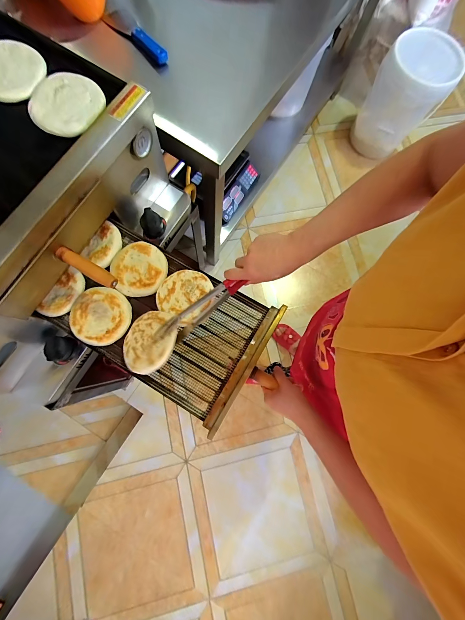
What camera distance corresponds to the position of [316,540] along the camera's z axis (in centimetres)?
109.8

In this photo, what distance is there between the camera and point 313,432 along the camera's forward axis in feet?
1.38

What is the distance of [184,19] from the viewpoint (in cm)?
76.8

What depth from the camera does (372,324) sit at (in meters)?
0.25

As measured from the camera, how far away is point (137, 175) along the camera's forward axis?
1.986 ft

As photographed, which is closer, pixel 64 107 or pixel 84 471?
pixel 64 107

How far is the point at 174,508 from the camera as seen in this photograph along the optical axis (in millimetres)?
1119

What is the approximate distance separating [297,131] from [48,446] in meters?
2.19

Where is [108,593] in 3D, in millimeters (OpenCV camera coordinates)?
(-519, 1185, 1051)

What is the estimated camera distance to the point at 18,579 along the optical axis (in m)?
1.13

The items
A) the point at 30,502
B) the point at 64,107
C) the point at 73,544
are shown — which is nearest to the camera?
the point at 64,107

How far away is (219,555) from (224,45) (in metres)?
1.95

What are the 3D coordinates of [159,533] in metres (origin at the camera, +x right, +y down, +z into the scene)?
(-0.319, 0.980, 1.100)

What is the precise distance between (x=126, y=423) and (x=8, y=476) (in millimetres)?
584

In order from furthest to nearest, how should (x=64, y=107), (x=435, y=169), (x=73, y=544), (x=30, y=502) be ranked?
(x=30, y=502)
(x=73, y=544)
(x=64, y=107)
(x=435, y=169)

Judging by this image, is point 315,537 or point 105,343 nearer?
point 105,343

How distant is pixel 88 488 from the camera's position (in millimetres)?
1167

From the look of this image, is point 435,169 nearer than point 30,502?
Yes

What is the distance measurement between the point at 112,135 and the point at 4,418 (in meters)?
1.43

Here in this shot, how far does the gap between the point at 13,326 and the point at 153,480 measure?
37.45 inches

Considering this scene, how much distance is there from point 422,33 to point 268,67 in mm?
904

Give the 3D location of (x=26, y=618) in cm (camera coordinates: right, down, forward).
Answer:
(-83.3, 124.9, 101.7)

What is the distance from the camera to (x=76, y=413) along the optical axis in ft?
4.11
